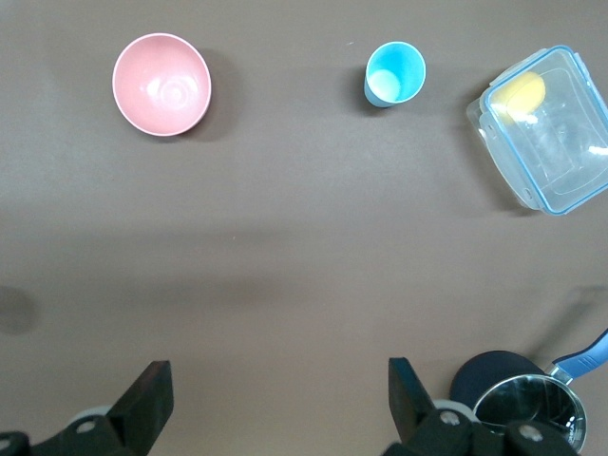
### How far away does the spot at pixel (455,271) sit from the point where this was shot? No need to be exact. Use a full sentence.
The distance between the lens and the spot at pixel (455,271) is 58 centimeters.

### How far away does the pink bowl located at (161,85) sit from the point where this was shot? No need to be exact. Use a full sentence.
The distance between the lens and the pink bowl located at (161,85) is 53 centimeters.

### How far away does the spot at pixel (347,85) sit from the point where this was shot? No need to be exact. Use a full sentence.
The distance between the lens and the spot at pixel (347,85) is 54 centimeters.

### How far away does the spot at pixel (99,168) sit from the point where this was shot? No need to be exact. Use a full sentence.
The distance between the lens and the spot at pixel (99,168) is 56 centimeters.

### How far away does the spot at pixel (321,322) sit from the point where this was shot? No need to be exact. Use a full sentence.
The distance between the lens and the spot at pixel (321,322) is 59 centimeters.

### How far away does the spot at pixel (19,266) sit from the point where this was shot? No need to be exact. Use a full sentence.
The distance between the lens and the spot at pixel (19,266) is 58 centimeters.

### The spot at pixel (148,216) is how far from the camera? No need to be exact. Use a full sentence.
The estimated depth of the spot at pixel (148,216) from the camera is 57 centimeters.

